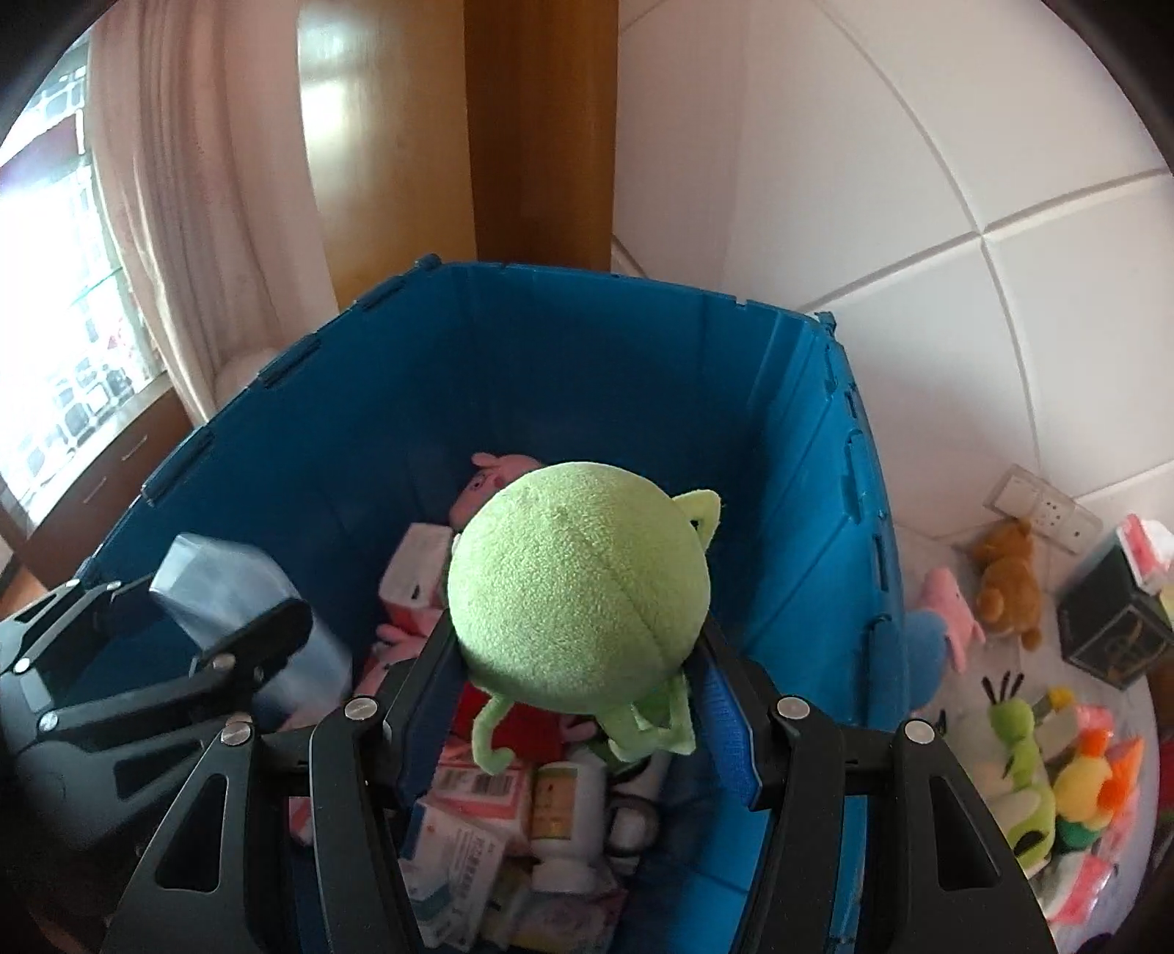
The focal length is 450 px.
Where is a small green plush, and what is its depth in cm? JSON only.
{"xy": [580, 574], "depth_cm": 9.1}
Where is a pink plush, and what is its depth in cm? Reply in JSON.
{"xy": [943, 597], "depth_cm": 38.8}
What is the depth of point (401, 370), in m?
0.390
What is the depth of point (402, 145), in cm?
36.1
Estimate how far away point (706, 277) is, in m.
0.491
